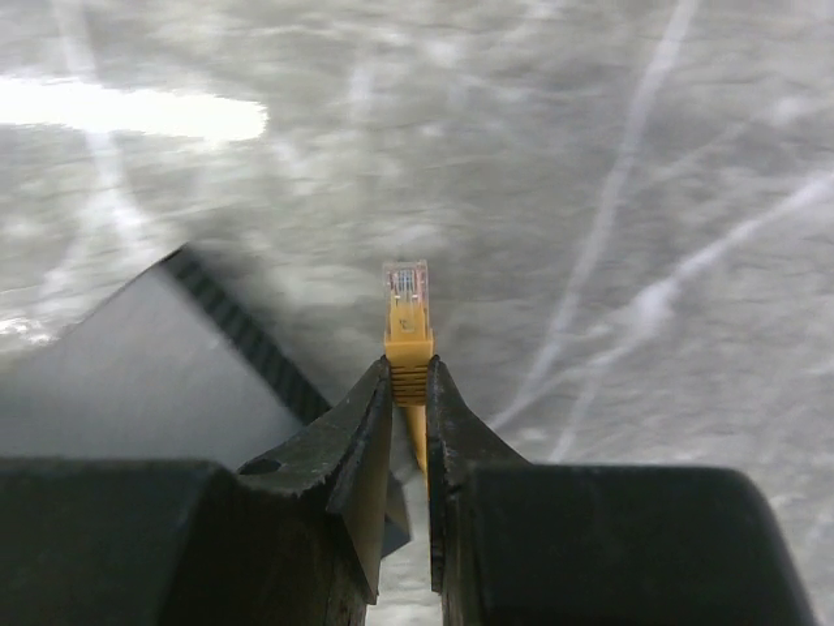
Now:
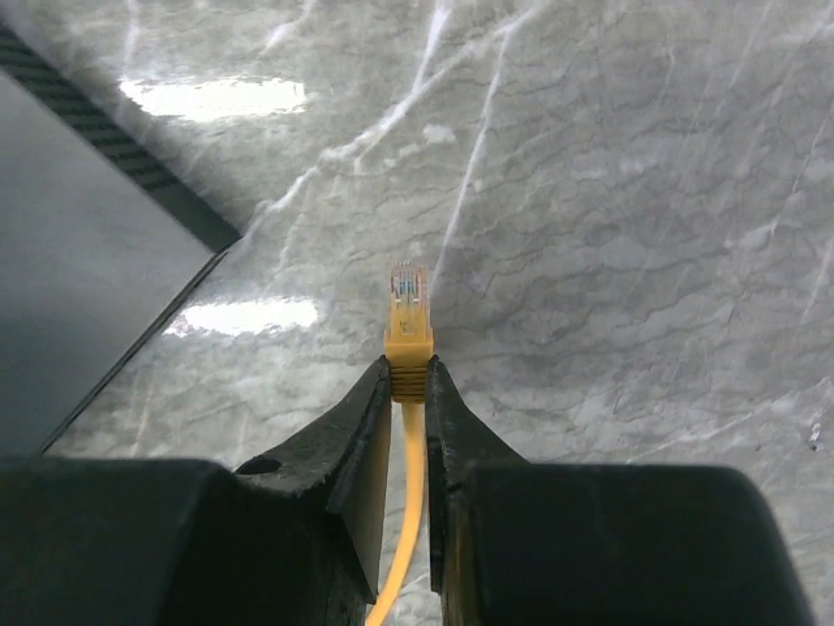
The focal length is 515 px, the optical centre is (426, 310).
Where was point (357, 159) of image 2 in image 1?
hidden
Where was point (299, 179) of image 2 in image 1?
hidden
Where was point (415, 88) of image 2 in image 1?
[520, 400]
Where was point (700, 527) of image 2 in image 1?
on the gripper
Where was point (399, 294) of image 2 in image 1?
moved
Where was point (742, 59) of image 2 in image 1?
[777, 384]
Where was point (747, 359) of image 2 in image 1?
hidden
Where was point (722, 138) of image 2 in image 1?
[755, 437]
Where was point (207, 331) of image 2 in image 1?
hidden
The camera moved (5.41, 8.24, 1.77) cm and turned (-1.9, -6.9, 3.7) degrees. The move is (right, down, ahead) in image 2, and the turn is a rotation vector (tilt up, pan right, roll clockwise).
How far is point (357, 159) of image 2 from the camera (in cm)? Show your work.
Same point in image 1: hidden, so can't triangulate
Depth by eye ≈ 14.7 cm
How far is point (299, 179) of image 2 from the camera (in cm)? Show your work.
Same point in image 1: hidden, so can't triangulate
Depth by eye ≈ 14.9 cm
